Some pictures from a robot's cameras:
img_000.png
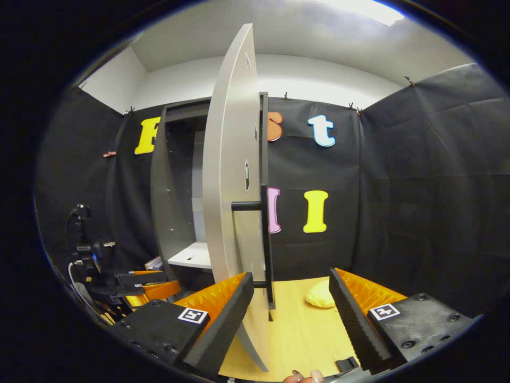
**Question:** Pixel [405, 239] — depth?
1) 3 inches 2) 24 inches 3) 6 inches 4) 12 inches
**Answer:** 2

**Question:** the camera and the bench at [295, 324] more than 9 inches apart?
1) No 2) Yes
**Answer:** 2

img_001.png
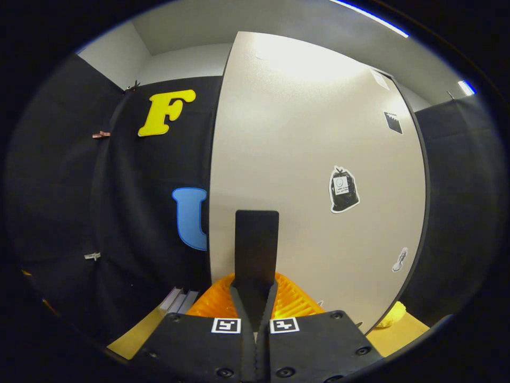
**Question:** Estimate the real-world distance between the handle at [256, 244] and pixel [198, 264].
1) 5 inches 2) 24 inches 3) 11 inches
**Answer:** 2

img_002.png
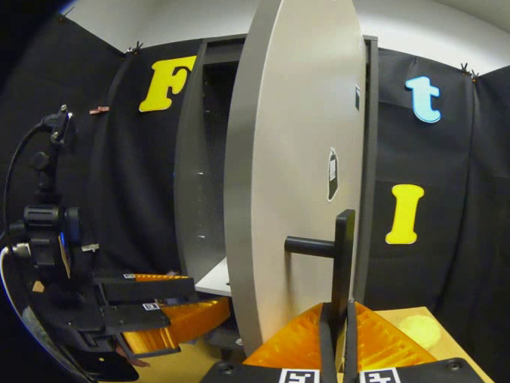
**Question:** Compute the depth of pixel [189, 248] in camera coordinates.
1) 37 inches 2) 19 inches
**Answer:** 2

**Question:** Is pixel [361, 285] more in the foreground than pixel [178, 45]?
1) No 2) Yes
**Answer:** 2

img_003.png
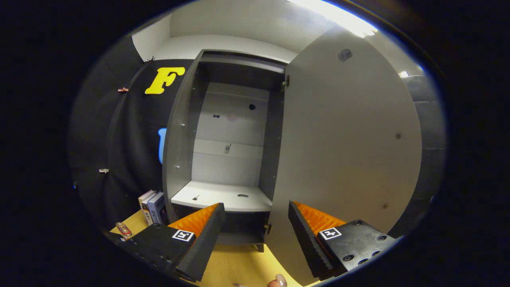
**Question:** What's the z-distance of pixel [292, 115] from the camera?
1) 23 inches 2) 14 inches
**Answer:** 2

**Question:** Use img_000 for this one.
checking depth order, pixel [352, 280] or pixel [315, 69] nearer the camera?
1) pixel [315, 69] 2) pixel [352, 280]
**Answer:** 2

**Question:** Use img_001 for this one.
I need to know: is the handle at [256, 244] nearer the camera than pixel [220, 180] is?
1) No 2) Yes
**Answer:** 2

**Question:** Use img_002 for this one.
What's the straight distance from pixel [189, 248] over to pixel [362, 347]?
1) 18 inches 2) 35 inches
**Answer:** 1

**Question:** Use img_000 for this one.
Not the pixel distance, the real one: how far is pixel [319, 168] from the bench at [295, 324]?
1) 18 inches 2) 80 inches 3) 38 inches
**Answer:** 3

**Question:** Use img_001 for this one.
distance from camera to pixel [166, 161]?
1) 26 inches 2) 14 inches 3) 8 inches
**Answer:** 1

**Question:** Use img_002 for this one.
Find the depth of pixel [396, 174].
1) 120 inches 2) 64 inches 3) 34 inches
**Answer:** 3

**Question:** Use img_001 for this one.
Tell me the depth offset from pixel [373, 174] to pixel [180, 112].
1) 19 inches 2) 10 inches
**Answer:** 1

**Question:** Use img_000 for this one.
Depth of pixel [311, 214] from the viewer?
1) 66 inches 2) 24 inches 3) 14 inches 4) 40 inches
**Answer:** 4

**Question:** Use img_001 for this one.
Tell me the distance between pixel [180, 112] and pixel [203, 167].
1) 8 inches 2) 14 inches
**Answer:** 2

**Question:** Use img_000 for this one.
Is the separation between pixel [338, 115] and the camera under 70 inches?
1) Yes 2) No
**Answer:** 1

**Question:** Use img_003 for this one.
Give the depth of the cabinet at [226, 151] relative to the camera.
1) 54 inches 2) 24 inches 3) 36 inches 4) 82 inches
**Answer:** 2

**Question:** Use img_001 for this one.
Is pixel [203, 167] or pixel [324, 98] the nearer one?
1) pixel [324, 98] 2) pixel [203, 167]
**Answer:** 1

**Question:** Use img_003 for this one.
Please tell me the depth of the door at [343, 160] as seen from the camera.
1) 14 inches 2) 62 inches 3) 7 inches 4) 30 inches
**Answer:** 3

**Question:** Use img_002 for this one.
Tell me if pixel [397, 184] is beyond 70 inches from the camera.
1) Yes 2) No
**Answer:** 2

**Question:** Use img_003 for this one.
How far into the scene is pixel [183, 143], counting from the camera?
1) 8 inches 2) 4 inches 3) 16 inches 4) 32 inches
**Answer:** 3

